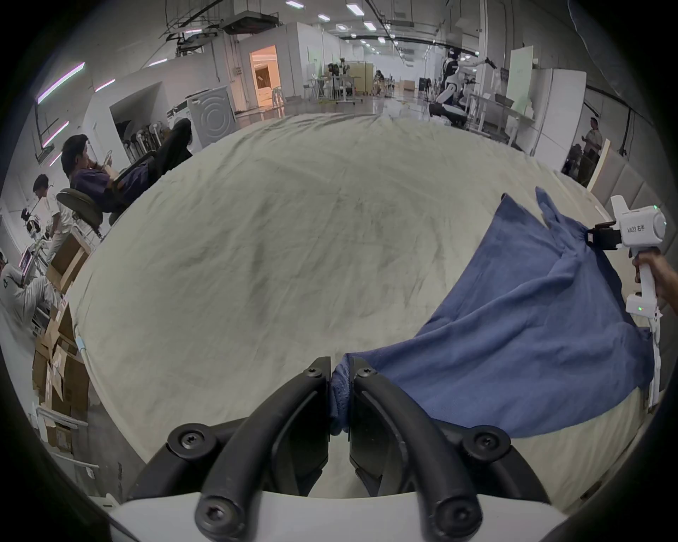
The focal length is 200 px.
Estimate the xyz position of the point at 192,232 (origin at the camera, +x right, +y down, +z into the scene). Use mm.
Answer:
(-228, -62, 255)

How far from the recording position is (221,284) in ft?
0.64

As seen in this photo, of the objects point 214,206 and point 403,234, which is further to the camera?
point 214,206

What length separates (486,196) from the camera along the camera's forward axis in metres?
0.28

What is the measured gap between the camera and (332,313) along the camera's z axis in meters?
0.17

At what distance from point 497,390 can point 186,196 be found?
0.57 m

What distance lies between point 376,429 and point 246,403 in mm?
117

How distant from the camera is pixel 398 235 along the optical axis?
8.83 inches

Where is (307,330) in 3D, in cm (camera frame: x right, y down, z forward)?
(-2.7, 4.9, 16.3)

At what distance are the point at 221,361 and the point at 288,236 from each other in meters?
0.15

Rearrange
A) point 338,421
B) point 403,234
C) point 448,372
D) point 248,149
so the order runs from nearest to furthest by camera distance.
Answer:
1. point 338,421
2. point 448,372
3. point 403,234
4. point 248,149

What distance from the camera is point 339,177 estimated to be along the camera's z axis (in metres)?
0.31

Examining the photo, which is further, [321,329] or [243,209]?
[243,209]

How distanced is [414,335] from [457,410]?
0.241 ft

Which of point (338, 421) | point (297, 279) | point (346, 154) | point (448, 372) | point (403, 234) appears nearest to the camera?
point (338, 421)

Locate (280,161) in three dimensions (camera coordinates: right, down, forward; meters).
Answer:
(-0.124, -0.235, 0.377)

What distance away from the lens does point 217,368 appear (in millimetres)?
141

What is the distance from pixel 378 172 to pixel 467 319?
28.1cm

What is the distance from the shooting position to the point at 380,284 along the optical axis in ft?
0.61

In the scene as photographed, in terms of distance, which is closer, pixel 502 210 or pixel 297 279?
pixel 297 279

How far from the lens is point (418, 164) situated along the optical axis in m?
0.35

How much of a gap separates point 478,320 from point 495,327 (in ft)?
0.06

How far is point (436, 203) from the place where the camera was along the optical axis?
0.26 m
